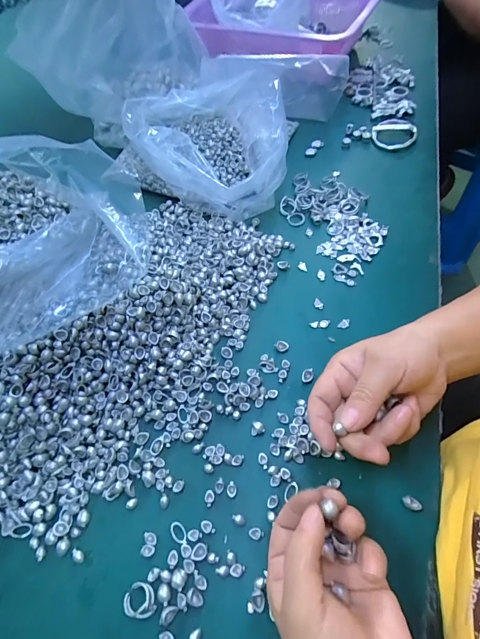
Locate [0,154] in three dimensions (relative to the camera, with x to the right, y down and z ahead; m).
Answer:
(-0.278, -0.192, 0.419)

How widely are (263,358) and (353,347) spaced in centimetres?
9.7

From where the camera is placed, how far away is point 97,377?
337 millimetres

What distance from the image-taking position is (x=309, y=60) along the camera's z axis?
45.0 cm

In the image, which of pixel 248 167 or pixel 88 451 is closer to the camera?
pixel 88 451

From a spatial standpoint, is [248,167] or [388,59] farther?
[388,59]

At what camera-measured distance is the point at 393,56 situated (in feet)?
1.86

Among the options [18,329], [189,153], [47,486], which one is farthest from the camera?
[189,153]

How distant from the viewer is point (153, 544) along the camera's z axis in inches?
10.97

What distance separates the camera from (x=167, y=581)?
0.869 ft

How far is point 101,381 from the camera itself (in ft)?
1.11

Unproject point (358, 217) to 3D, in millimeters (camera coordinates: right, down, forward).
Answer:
(140, -121, 428)

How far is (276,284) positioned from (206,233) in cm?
11.6

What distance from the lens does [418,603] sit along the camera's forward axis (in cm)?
25.0

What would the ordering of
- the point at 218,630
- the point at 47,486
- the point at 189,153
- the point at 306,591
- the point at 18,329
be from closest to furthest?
the point at 306,591, the point at 218,630, the point at 47,486, the point at 18,329, the point at 189,153

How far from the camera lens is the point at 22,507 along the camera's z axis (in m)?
0.29

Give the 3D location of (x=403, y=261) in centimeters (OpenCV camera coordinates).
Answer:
(18.0, -6.4, 39.9)

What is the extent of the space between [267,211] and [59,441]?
13.25 inches

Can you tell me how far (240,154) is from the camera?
1.497 ft

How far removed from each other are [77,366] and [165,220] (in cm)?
21.4

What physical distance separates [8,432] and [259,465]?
21.5 cm

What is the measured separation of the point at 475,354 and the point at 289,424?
159 mm

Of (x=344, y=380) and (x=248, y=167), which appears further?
(x=248, y=167)
